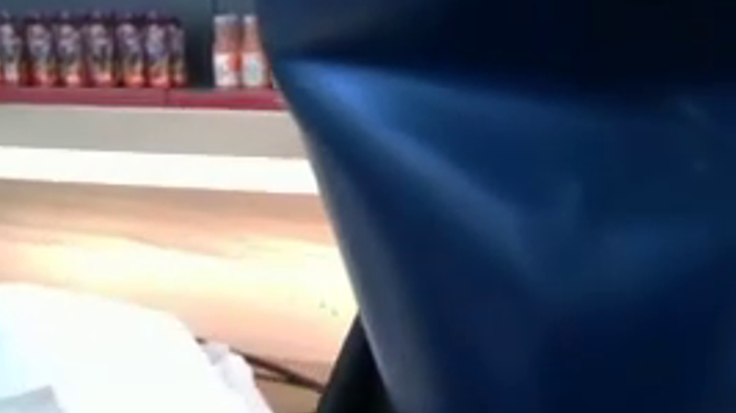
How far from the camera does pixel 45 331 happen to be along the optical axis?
503mm

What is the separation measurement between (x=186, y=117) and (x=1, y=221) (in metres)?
0.208

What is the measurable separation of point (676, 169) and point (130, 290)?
71.8 centimetres

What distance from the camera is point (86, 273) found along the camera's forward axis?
2.447 ft

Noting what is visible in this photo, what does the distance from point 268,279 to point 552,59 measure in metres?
0.646

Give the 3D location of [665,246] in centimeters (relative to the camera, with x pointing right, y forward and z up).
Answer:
(1.6, 4.9, -0.2)

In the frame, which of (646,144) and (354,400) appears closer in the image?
(646,144)

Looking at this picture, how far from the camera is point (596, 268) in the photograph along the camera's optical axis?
5.0cm

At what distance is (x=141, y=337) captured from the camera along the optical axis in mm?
496

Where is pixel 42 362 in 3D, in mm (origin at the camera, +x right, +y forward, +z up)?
(-168, 504, -83)

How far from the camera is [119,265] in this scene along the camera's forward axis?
731 mm

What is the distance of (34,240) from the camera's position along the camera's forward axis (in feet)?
2.478

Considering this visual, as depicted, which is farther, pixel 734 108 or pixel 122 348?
pixel 122 348

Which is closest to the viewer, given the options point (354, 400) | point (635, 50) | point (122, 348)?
point (635, 50)

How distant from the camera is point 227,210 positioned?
67.8cm

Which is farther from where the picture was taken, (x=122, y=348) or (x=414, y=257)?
(x=122, y=348)

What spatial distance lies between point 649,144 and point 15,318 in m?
0.505

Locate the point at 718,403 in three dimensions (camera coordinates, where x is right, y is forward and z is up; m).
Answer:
(0.022, 0.054, -0.012)

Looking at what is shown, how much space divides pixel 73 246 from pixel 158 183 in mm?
209

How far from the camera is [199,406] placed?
48.0cm

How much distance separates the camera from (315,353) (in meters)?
0.684

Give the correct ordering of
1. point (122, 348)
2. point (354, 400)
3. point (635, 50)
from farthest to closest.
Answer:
point (122, 348) → point (354, 400) → point (635, 50)
